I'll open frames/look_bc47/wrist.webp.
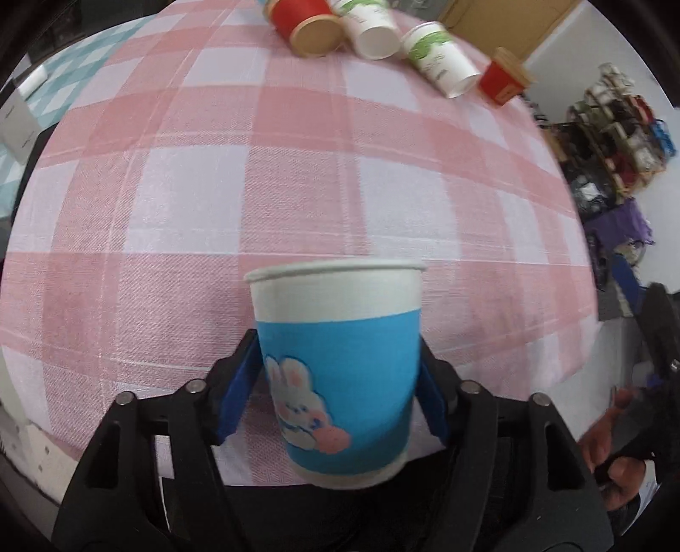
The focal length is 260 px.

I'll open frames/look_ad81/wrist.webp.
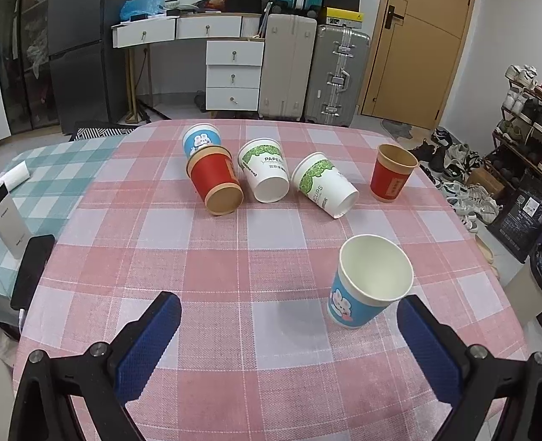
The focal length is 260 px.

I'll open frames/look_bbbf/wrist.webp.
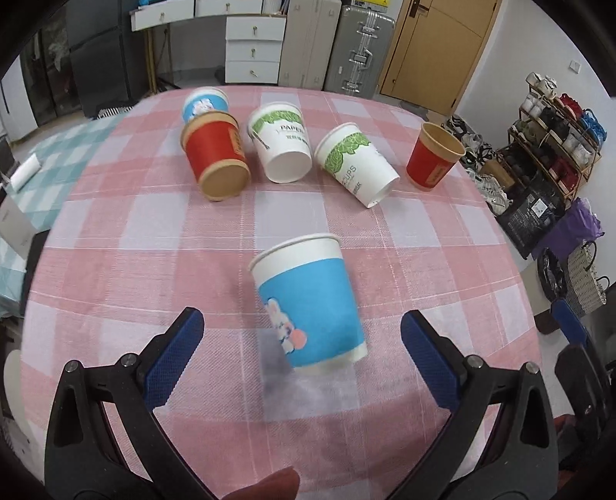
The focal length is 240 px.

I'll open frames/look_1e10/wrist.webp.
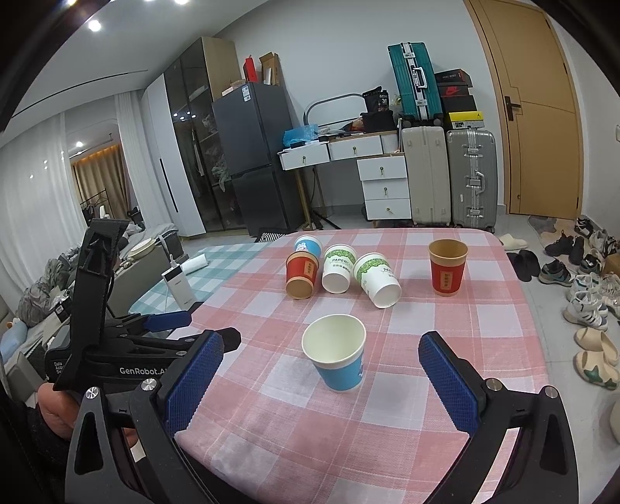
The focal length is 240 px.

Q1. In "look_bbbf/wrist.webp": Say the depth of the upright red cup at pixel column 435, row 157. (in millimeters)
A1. The upright red cup at pixel column 435, row 157 sits about 264 millimeters away.

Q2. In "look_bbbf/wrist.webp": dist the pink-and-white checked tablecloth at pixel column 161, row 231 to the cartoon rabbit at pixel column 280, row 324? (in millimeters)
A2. ~163 millimeters

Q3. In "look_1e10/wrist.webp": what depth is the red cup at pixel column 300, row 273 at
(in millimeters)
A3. The red cup at pixel column 300, row 273 sits about 464 millimeters away.

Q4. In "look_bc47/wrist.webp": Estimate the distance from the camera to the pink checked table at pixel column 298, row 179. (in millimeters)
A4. Around 165 millimeters.

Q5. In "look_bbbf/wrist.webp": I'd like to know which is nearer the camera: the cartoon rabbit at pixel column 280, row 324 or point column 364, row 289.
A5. Pretty sure it's the cartoon rabbit at pixel column 280, row 324.

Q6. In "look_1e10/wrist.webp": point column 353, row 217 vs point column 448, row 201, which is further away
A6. Point column 353, row 217 is more distant.

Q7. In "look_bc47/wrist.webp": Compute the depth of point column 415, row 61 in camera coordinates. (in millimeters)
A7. It's 228 millimeters away.

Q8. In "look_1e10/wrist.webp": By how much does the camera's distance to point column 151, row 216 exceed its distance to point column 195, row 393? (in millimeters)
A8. Point column 151, row 216 sits 2461 millimeters further back.

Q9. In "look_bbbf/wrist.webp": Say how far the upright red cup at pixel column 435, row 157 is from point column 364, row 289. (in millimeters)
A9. My estimate is 202 millimeters.

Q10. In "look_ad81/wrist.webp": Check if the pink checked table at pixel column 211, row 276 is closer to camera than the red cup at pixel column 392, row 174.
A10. Yep

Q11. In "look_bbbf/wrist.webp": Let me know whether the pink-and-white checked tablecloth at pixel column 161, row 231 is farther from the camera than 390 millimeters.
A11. Nope

